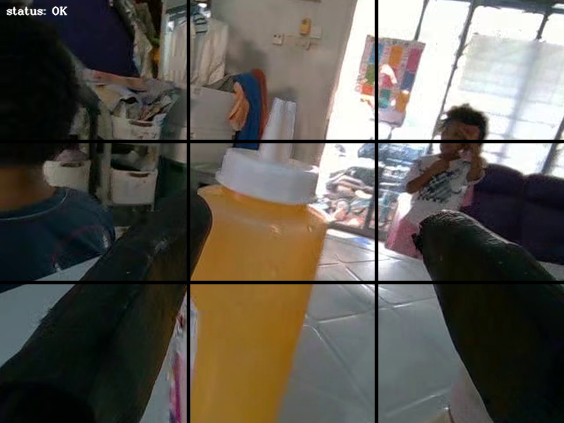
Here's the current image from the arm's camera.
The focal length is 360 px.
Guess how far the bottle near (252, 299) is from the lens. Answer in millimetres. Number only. 139
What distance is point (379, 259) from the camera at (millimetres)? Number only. 539
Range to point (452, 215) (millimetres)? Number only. 101
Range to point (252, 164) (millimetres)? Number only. 135
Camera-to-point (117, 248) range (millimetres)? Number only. 67
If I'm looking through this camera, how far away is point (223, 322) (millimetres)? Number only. 143
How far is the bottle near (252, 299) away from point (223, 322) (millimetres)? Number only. 16
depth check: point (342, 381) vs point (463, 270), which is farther point (342, 381)
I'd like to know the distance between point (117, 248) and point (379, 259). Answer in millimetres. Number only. 509
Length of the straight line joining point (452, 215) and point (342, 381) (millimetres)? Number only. 213
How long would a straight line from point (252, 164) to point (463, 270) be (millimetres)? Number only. 82
